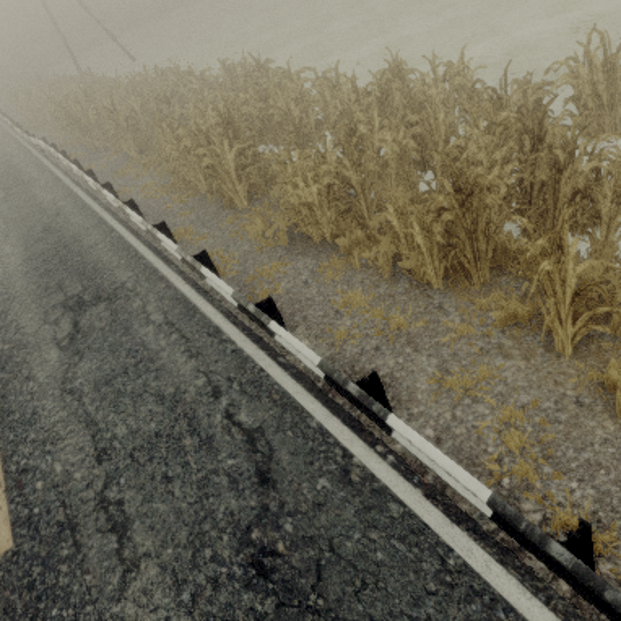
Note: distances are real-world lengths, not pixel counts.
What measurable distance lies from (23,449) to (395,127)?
26.1 feet

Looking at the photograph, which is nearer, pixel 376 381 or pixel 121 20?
pixel 376 381

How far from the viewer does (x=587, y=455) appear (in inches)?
198

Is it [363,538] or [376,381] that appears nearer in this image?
[363,538]

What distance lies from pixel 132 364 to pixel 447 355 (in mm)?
4490

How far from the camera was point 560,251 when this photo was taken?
4.94 m

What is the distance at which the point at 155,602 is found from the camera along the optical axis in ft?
16.2

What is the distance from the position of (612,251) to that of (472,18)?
47.2 ft

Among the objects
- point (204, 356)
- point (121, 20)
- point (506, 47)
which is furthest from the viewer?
point (121, 20)

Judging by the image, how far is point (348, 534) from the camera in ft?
16.2

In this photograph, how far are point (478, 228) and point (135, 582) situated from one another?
5322 millimetres

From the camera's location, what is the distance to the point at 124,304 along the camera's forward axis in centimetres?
912

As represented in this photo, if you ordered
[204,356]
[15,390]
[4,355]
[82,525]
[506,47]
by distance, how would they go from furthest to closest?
[506,47], [4,355], [15,390], [204,356], [82,525]

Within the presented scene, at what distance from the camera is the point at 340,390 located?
5.39 m

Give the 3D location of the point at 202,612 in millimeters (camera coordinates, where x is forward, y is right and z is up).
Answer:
(4762, -969, -2589)

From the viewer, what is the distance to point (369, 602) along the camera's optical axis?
14.7ft

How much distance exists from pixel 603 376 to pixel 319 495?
9.61 feet

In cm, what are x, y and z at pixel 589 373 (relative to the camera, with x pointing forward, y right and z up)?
(547, 269, -57)

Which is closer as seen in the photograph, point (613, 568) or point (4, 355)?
point (613, 568)

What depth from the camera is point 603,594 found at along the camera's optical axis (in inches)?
134
